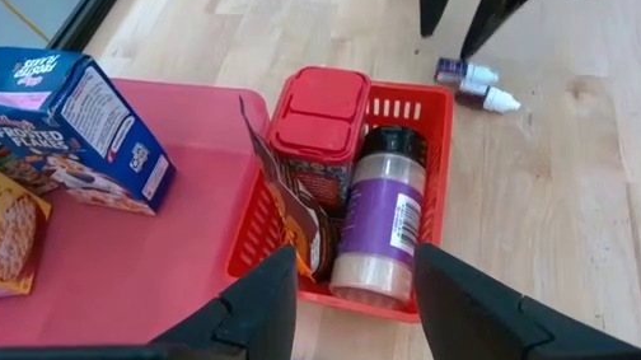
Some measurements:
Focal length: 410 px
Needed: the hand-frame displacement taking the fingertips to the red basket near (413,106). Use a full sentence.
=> Expressed in the hand's own frame, the displacement to the red basket near (413,106) is 2.3 in to the right, 0.4 in up and 7.3 in forward.
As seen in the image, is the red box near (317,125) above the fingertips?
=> Yes.
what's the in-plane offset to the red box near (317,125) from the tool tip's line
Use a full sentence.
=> Lining the jaws up with the red box near (317,125) requires a translation of 0.3 in to the left and 0.3 in up.
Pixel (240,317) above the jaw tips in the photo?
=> No.
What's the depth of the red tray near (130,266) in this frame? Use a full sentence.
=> The distance from the camera to the red tray near (130,266) comes out to 11.7 in.
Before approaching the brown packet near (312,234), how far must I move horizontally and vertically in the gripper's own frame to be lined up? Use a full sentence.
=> Aligning the claw with the brown packet near (312,234) in the end effector's frame takes 0.4 in to the left and 1.1 in down.
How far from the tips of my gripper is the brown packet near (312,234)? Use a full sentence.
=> The brown packet near (312,234) sits 3.0 in from the gripper's fingertips.
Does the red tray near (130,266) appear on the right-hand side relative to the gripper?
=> No.
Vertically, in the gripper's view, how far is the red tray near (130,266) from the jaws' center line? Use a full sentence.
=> Relative to where the jaws point in the wrist view, the red tray near (130,266) is 4.0 in down.
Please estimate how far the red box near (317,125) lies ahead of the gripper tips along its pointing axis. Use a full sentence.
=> In the gripper's forward direction, the gap from the tips to the red box near (317,125) measures 5.2 in.
